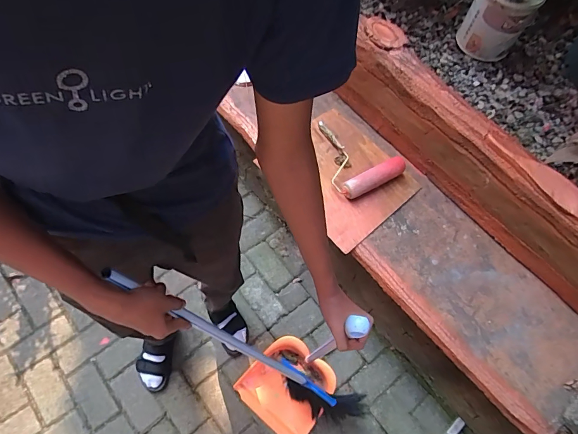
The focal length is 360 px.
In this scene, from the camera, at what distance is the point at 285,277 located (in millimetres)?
1493

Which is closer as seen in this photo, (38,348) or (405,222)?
(405,222)

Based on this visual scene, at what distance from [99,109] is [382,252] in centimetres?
99.5

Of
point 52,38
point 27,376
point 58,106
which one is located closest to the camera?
point 52,38

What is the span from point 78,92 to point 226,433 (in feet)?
4.15

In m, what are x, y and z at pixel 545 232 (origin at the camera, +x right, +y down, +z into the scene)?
(0.728, 0.046, 0.999)

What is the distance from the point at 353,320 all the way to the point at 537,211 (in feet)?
2.50

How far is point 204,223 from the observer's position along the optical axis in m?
0.60

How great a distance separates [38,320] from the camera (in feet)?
4.52

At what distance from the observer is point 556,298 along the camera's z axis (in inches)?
42.79

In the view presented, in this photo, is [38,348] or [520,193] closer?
[520,193]

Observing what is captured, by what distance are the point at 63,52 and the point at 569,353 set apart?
4.271ft

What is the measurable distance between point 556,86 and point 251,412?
4.792 ft

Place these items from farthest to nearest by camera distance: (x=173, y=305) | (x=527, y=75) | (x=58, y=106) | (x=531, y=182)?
(x=527, y=75), (x=531, y=182), (x=173, y=305), (x=58, y=106)

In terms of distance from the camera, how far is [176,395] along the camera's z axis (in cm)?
126.5

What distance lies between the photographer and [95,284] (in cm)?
45.9

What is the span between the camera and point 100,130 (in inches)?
11.48

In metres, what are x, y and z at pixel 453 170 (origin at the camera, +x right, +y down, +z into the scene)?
(0.534, -0.150, 1.155)

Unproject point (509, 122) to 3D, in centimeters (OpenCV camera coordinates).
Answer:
(66.4, -28.2, 107.2)

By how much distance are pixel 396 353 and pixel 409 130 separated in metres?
0.83

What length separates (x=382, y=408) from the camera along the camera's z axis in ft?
4.17

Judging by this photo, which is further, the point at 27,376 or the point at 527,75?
the point at 27,376

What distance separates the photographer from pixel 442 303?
107.9 cm
